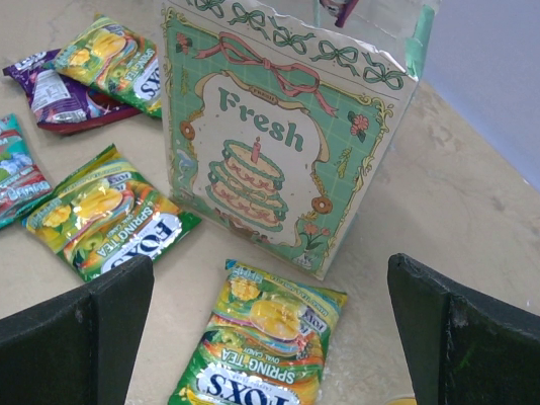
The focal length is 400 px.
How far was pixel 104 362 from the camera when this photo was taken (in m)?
0.106

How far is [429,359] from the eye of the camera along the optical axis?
0.109 m

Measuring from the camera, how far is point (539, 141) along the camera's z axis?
53.7 centimetres

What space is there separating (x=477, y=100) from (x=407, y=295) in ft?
1.865

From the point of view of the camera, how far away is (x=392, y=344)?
0.417m

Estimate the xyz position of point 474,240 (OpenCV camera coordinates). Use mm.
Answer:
(259, 48, 496)

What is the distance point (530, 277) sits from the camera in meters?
0.475

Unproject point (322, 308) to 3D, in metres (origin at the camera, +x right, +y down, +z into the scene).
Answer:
(0.053, 0.107, 0.399)

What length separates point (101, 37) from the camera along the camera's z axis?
0.542 metres

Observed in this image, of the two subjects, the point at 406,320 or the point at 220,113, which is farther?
the point at 220,113

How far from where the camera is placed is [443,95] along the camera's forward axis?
2.069ft

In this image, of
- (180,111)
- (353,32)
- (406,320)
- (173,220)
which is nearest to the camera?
(406,320)

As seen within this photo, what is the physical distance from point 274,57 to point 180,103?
12.1 cm

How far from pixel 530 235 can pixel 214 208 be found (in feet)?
1.338

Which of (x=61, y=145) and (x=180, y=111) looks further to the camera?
(x=61, y=145)

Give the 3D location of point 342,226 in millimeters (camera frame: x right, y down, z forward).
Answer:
(66, 22, 363)

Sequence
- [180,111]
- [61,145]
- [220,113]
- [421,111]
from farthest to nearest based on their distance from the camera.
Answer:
[421,111] → [61,145] → [180,111] → [220,113]

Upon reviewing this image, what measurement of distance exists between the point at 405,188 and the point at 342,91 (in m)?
0.289

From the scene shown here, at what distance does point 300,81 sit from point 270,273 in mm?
209

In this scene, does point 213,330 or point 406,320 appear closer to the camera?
point 406,320

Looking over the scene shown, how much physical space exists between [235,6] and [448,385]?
0.259 meters

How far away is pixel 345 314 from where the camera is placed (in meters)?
0.430

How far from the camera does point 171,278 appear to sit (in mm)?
432
